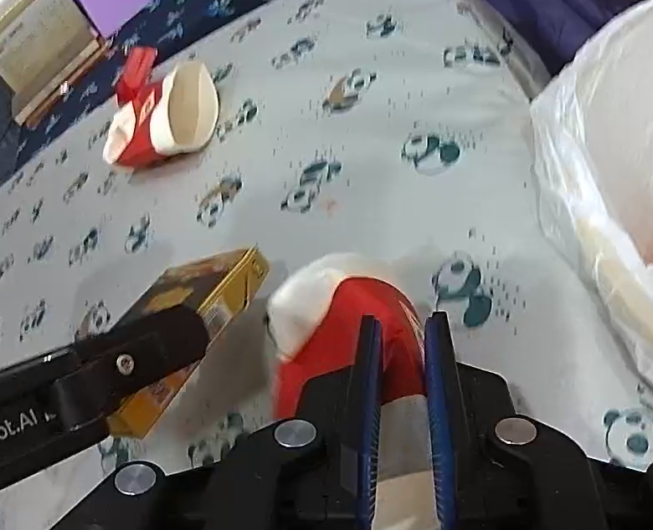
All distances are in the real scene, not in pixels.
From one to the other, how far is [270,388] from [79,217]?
11.00 inches

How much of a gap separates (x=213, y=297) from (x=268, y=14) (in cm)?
36.4

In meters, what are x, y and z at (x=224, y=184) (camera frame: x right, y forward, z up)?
(-0.063, 0.311, 0.048)

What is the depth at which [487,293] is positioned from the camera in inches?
7.13

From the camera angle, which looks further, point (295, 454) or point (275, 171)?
point (275, 171)

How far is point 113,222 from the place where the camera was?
0.36 metres

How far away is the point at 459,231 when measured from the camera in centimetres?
20.3

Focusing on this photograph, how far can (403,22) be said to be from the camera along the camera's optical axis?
1.057 feet

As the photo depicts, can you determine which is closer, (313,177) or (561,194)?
(561,194)

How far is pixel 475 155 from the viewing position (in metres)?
0.22

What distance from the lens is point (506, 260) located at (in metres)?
0.18

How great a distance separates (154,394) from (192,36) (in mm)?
637

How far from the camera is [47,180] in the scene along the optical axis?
0.51 meters

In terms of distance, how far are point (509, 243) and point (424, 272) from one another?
3.5 cm

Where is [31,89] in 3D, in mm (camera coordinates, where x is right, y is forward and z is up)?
(-570, 825, 305)

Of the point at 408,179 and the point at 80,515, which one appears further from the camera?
the point at 408,179

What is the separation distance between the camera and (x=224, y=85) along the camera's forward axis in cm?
39.1

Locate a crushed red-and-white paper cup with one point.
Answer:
(355, 313)
